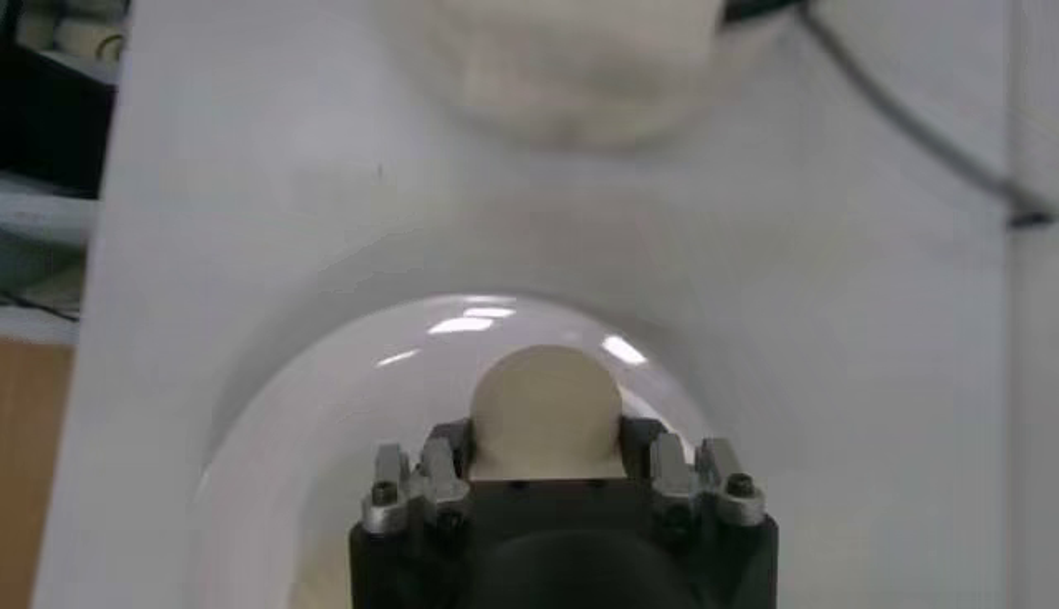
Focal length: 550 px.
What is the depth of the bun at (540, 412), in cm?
23.1
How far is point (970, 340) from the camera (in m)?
0.38
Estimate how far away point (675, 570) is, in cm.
13.2
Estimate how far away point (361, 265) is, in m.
0.34
